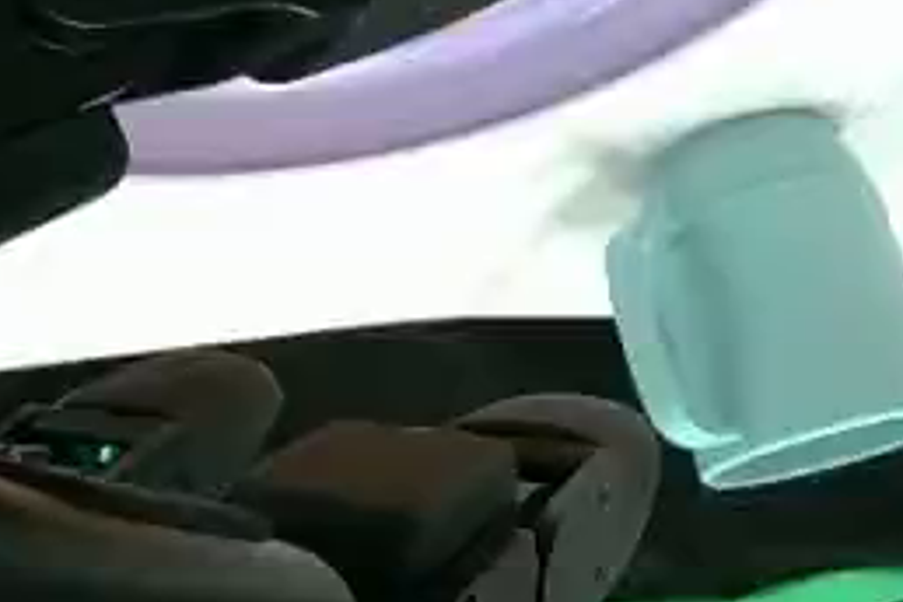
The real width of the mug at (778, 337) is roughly 8.4 centimetres.
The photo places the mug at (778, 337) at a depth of 37.7 centimetres.
